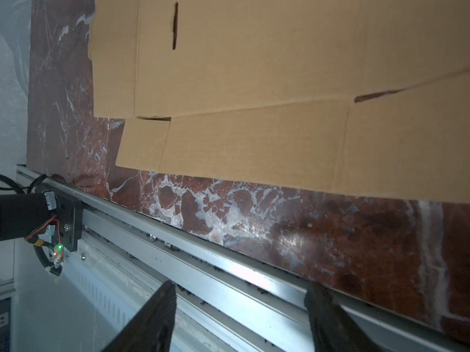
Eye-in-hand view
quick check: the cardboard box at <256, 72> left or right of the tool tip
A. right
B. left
A.
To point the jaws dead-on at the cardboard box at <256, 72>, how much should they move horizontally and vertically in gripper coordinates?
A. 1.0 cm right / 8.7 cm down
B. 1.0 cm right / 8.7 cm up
B.
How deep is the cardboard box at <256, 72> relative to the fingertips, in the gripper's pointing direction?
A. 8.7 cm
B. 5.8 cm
A.
